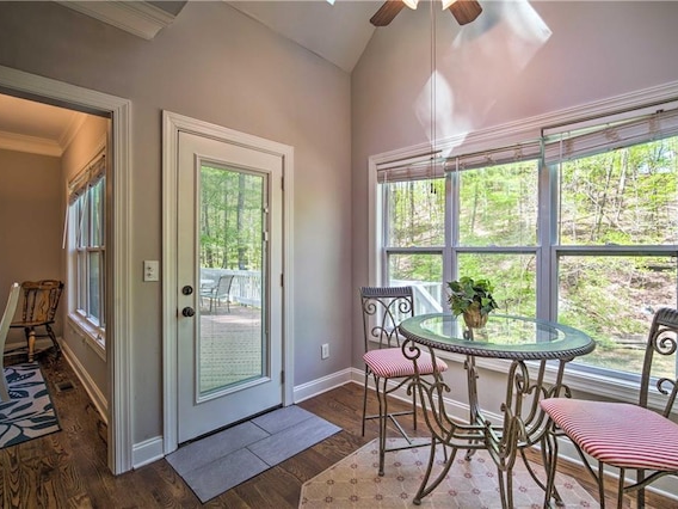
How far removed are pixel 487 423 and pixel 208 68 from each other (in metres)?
2.91

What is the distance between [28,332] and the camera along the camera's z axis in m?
4.21

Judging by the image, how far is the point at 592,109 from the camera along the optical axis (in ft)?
6.29

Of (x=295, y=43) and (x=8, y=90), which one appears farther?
(x=295, y=43)

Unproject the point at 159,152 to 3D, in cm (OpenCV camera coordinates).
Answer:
(-113, -64, 214)

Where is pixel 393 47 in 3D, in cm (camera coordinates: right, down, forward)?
(50, -187, 297)

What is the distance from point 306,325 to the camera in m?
2.98

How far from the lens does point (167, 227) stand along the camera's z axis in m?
2.17

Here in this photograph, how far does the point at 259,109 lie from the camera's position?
2.64m

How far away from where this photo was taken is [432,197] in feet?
9.14

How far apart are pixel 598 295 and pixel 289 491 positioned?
2.16m

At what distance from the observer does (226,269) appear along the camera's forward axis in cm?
251

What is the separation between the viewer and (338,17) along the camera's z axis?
289cm

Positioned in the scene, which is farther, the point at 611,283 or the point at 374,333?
the point at 374,333

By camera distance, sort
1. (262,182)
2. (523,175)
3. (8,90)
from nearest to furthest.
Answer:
1. (8,90)
2. (523,175)
3. (262,182)

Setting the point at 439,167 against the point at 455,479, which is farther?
the point at 439,167

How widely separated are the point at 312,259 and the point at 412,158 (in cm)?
126

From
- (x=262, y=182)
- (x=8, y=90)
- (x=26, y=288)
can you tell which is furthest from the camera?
(x=26, y=288)

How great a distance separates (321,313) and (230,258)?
1.01 m

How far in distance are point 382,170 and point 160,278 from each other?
2008mm

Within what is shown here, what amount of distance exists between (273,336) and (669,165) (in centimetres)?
283

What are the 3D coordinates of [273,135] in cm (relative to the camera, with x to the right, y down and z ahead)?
(-53, -97, 274)

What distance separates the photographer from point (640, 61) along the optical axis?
177 centimetres
